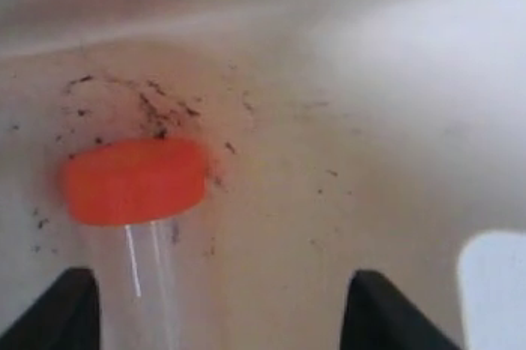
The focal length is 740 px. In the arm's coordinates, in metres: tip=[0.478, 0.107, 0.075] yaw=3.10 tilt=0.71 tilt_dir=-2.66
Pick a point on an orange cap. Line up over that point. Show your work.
Orange cap: pixel (133, 181)
Going straight down, the gripper lands at: (37, 246)
Gap right in the image ≈ 0.014 m
Gap up in the image ≈ 0.017 m
Image right, in the arm's axes = (cos(yaw), sin(yaw)) = (cos(3.10), sin(3.10)) = (-0.999, 0.042)
Image up, in the arm's axes = (-sin(yaw), cos(yaw)) = (-0.042, -0.999)
Move = gap right × image right + gap up × image up = 0.014 × (-0.999, 0.042) + 0.017 × (-0.042, -0.999) = (-0.015, -0.016) m
Target = tip + move = (0.478, 0.107) + (-0.015, -0.016) = (0.463, 0.091) m
Distance to move = √((-0.015)² + (-0.016)²) = 0.022 m
Lined up before the move (within 0.02 m)? 0.022 ≥ 0.02, so no
